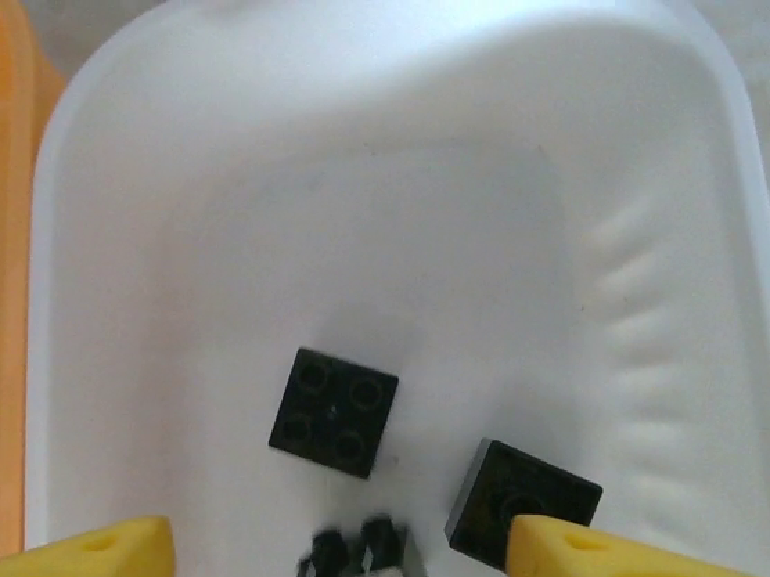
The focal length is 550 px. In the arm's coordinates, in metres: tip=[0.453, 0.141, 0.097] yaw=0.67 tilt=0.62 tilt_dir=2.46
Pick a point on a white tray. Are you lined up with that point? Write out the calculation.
White tray: pixel (449, 208)
Spot straight below the gripper: (378, 487)
Offset right in the picture ≈ 0.025 m
Offset up in the picture ≈ 0.091 m
Picture right, in the arm's axes = (cos(yaw), sin(yaw)) = (cos(0.67), sin(0.67)) = (0.784, 0.621)
Picture up, in the arm's axes = (-sin(yaw), cos(yaw)) = (-0.621, 0.784)
Move = offset right × picture right + offset up × picture up = 0.025 × (0.784, 0.621) + 0.091 × (-0.621, 0.784) = (-0.037, 0.087) m
New position = tip + move = (0.453, 0.141) + (-0.037, 0.087) = (0.416, 0.228) m
Length of the move = √((-0.037)² + 0.087²) = 0.095 m
Lined up (within 0.02 m)? 0.095 ≥ 0.02, so no
